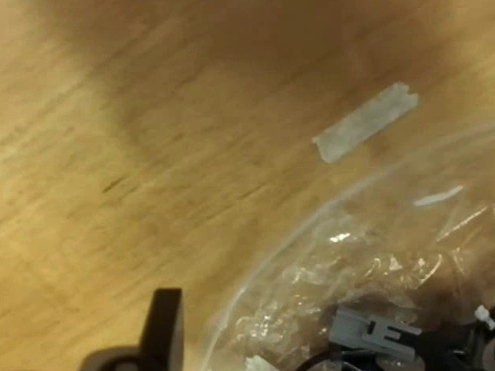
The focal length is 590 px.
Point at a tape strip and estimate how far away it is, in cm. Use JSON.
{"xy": [393, 102], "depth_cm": 22.7}
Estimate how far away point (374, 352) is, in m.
0.272
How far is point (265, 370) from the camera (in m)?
0.281
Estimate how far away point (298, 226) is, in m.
0.250
